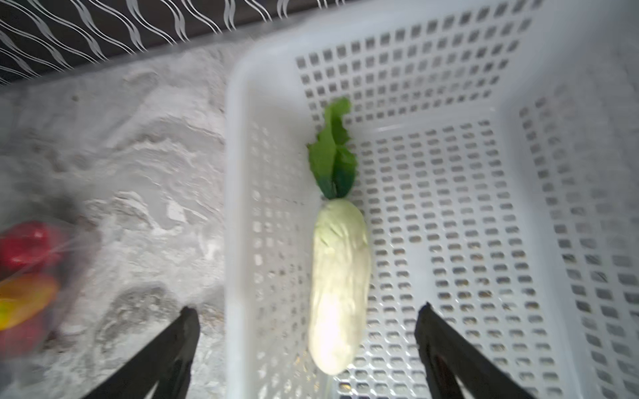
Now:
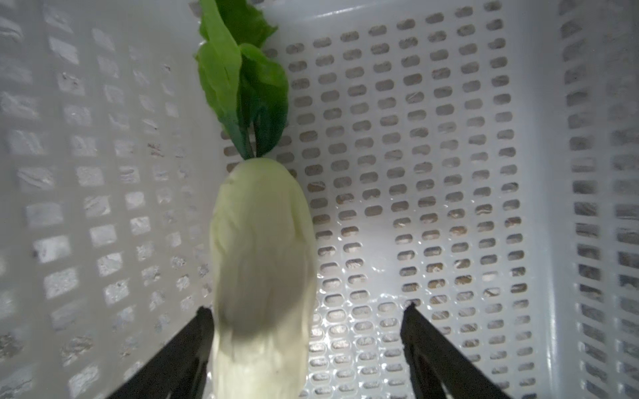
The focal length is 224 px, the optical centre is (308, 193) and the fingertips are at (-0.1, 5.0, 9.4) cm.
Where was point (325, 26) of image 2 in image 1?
[383, 133]
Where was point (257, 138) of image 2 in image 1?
[337, 189]
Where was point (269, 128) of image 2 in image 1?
[345, 184]
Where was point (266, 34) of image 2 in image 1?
[348, 139]
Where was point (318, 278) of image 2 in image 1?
[376, 281]
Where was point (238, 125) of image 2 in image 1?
[330, 182]
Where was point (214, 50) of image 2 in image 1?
[322, 146]
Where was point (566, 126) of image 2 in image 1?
[545, 204]
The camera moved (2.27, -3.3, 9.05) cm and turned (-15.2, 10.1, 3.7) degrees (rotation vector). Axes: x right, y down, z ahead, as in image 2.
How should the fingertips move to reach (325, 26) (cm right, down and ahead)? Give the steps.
Match in image 1: (383, 133)
Lens distortion: small
Corrected for the turn = (383, 133) rotated by (15.2, -10.1, -3.7) degrees = (341, 63)
Disparity in y = 63 - 26 = 37 px
Pixels from centre = 63 - 193 = -130 px
Depth = (focal length * move down - pixels from centre * move ahead) / disparity = (224 * (-3.3) - (-130) * 9.05) / 37 = (-739.2 - (-1176.5)) / 37 = 437.3 / 37 = 11.8 cm
Right of the camera ~ 1.0 cm
Down from the camera ~ -8.3 cm
From the fingertips = (right, down, depth) - fingertips = (1.0, -8.3, 11.8) - (-0.1, 5.0, 9.4) = (1.1, -13.3, 2.4) cm
If I closed now, would that point be between the fingertips? no
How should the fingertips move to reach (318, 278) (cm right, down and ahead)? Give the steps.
Match in image 1: (376, 281)
Lens distortion: small
Corrected for the turn = (376, 281) rotated by (15.2, -10.1, -3.7) degrees = (335, 213)
Disparity in y = 213 - 278 = -65 px
Pixels from centre = 213 - 193 = 20 px
Depth = (focal length * move down - pixels from centre * move ahead) / disparity = (224 * (-3.3) - 20 * 9.05) / (-65) = (-739.2 - 181) / (-65) = -920.2 / (-65) = 14.2 cm
Right of the camera ~ 0.6 cm
Down from the camera ~ 5.1 cm
From the fingertips = (right, down, depth) - fingertips = (0.6, 5.1, 14.2) - (-0.1, 5.0, 9.4) = (0.7, 0.1, 4.8) cm
If I closed now, would that point be between the fingertips? no
